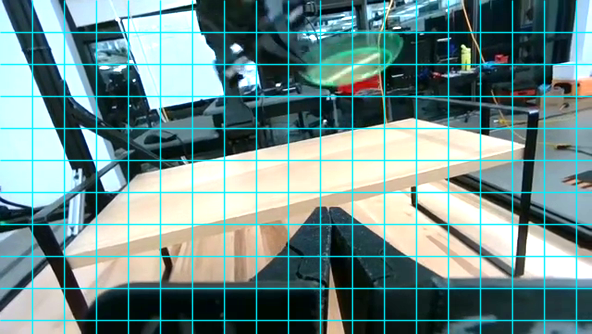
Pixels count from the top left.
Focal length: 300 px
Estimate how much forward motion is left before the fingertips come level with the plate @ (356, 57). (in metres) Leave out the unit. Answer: 0.337
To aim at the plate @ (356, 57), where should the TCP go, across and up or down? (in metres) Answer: 0.063 to the right; 0.053 up
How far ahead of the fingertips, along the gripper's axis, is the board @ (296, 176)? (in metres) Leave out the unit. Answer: 0.178
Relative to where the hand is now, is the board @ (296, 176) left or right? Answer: left
